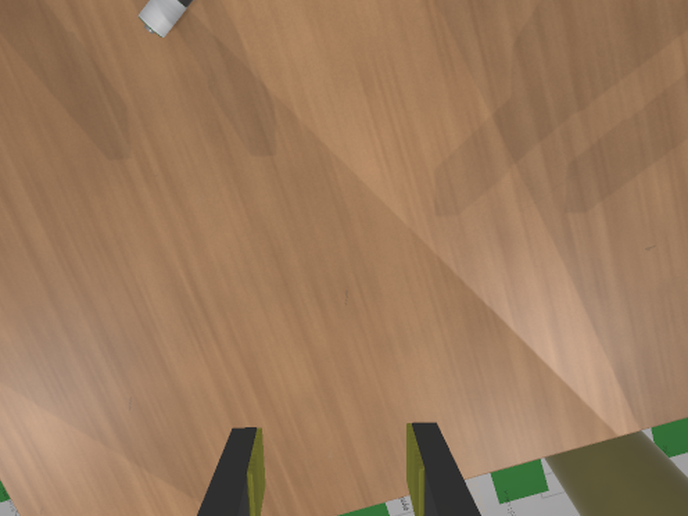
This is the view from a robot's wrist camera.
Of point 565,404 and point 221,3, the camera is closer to point 221,3.
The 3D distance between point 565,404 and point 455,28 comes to 15.6 centimeters.
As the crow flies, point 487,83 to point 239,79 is 8.9 centimeters.
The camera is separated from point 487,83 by 21.2 centimeters.
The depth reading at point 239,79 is 20.9 centimeters.
